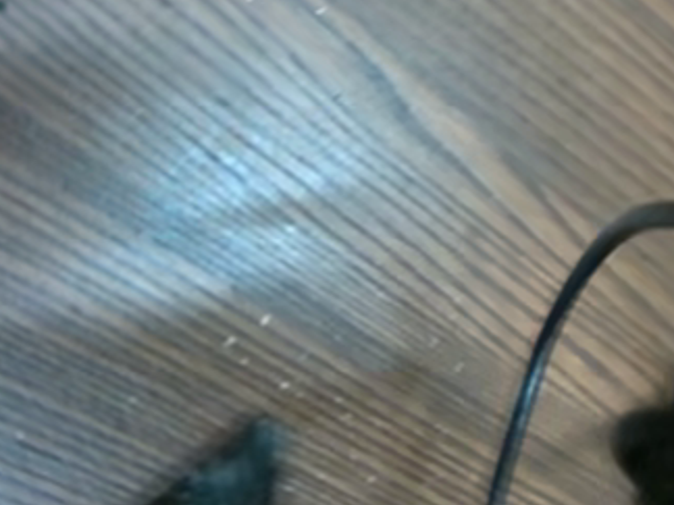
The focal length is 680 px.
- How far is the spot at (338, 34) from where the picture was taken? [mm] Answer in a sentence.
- I'd estimate 195 mm.
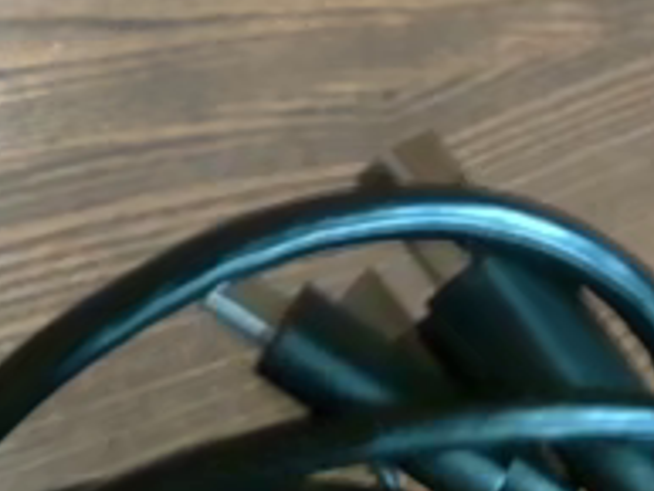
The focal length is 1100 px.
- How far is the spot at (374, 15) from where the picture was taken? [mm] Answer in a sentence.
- I'd estimate 322 mm.
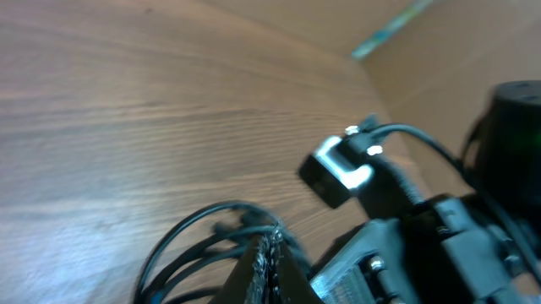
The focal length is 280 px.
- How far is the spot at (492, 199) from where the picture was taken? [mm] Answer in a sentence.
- I'd estimate 165 mm.
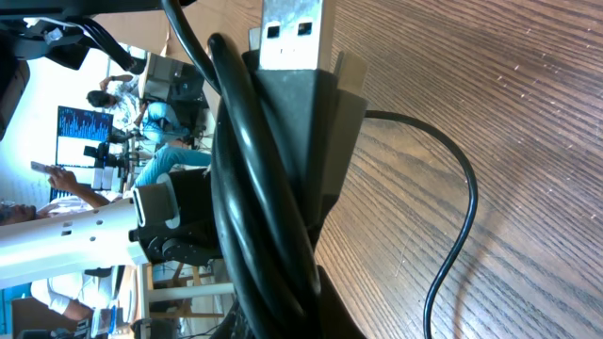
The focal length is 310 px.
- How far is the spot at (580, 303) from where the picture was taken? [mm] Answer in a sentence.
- I'd estimate 161 mm.
